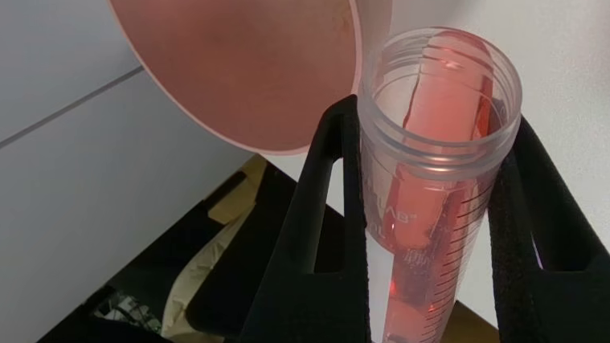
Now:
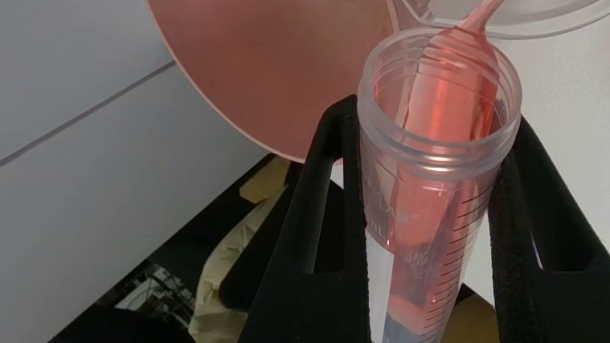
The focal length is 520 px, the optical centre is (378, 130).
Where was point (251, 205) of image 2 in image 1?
[221, 225]
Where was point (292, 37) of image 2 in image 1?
[256, 33]
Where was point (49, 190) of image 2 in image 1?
[8, 200]
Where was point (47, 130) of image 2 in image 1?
[6, 135]
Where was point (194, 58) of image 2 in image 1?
[157, 53]
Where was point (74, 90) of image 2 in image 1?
[34, 94]
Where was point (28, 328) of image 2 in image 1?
out of view
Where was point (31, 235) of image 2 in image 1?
out of view
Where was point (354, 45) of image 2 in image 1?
[317, 39]
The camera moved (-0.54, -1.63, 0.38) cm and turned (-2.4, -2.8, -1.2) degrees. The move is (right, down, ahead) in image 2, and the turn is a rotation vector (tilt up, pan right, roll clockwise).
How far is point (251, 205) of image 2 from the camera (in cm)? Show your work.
In image 1: (221, 225)
Lens distortion: small
Corrected for the turn = (221, 225) rotated by (2.4, 2.8, 1.2) degrees = (248, 199)
Disparity in y = 199 - 205 = -6 px, too small to triangulate
Depth: about 107.0 cm
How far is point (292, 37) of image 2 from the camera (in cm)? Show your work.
In image 1: (256, 33)
Lens distortion: small
Corrected for the turn = (256, 33) rotated by (2.4, 2.8, 1.2) degrees = (284, 9)
Disparity in y = 9 - 37 = -28 px
Pixels from centre = 9 - 130 = -121 px
Depth = (focal length * move down - pixels from centre * move ahead) / disparity = (520 * (-1.63) - (-121) * 0.38) / (-28) = (-847.6 - (-45.98)) / (-28) = -801.62 / (-28) = 28.6 cm
